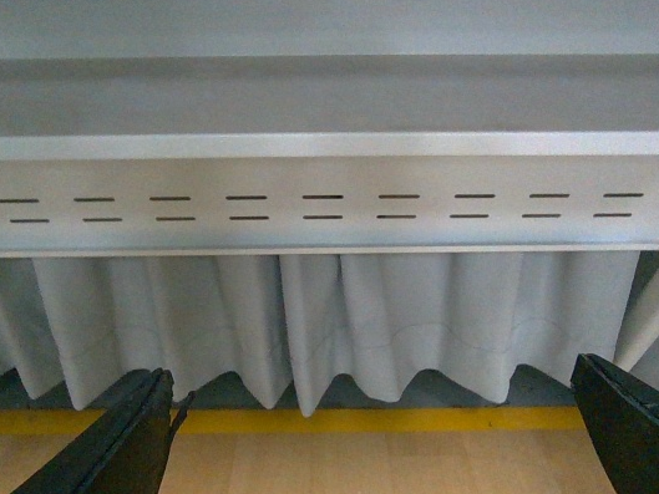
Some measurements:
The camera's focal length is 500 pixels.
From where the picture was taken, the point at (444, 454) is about 30 in away.
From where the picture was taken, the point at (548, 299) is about 30 in away.
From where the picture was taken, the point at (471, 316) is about 29 in away.
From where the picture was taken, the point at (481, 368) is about 27 in away.
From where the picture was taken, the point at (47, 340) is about 30 in away.
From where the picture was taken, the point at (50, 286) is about 27 in away.
